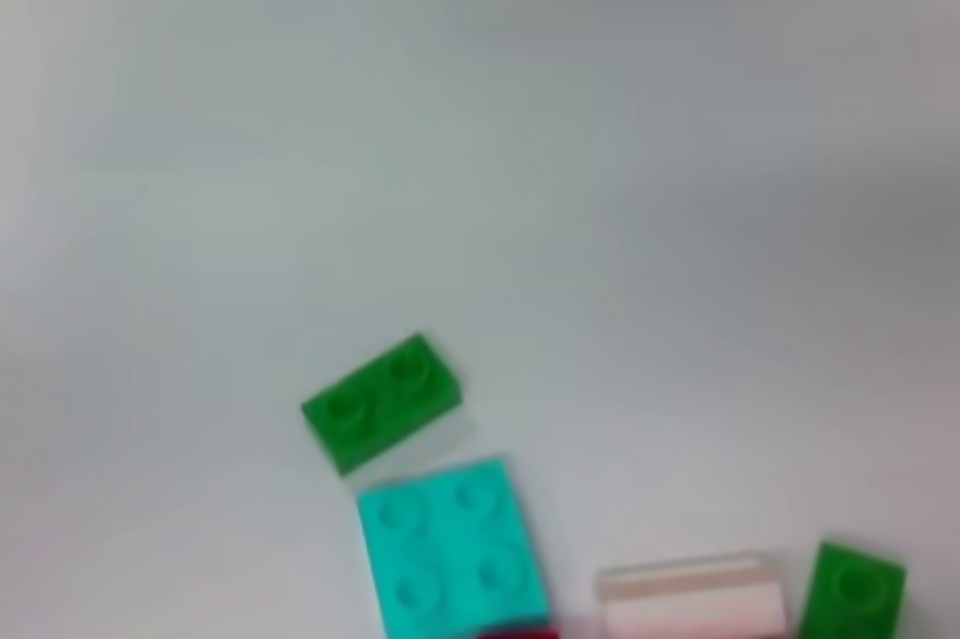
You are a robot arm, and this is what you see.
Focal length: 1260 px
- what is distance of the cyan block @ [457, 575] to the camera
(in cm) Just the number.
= 24.2
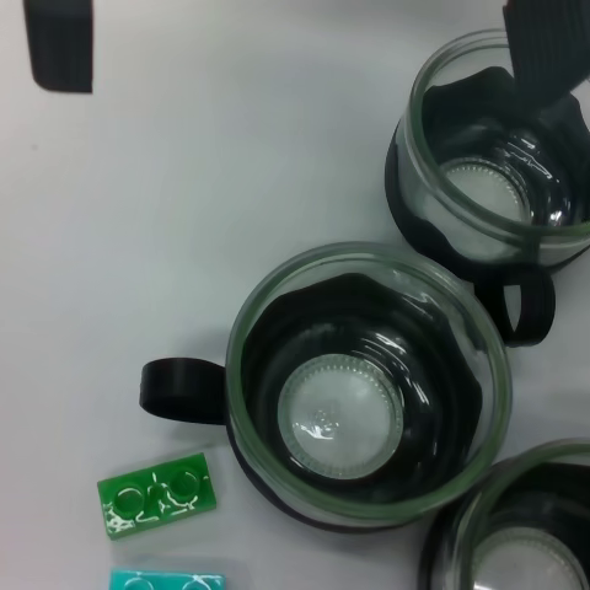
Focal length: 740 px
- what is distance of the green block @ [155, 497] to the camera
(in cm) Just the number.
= 21.6
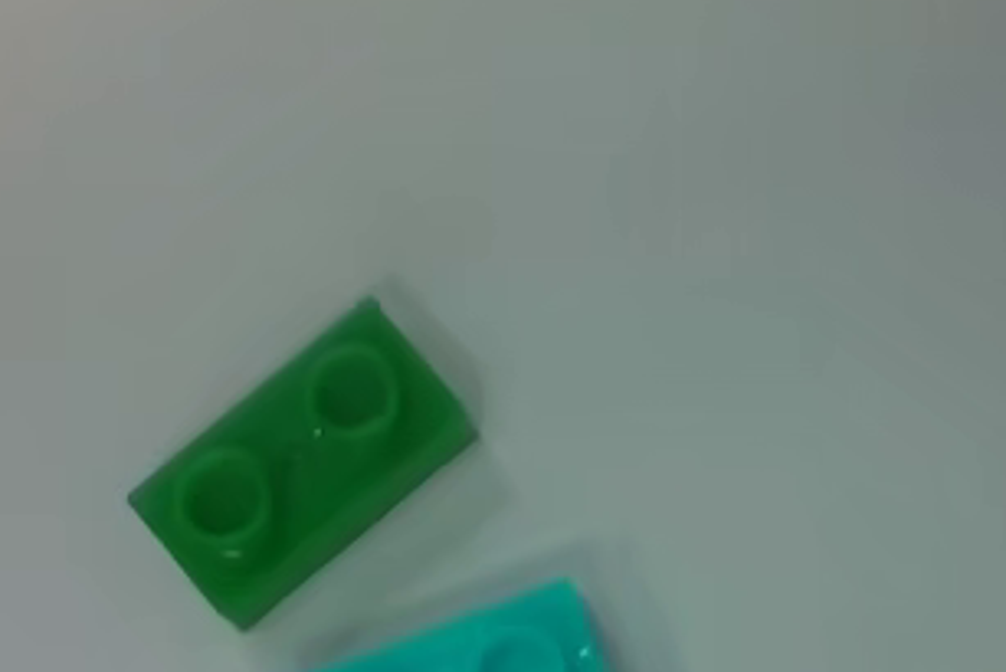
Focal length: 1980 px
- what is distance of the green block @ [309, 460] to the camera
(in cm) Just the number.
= 19.3
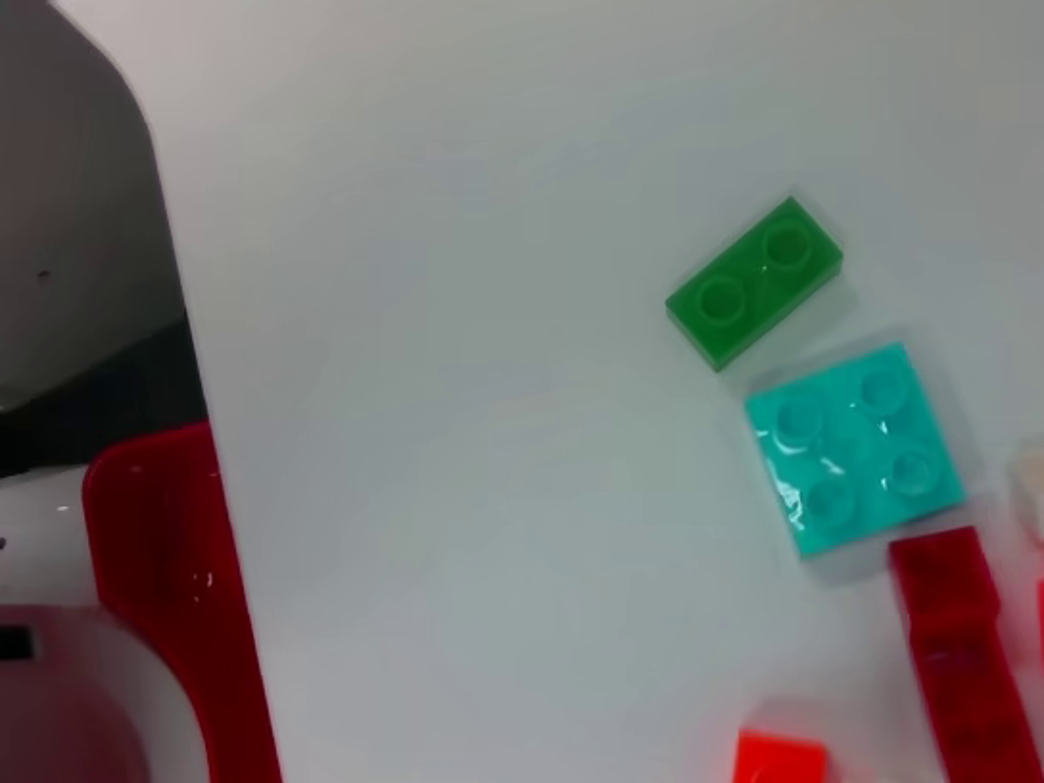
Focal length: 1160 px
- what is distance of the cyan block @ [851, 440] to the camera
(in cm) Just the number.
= 21.2
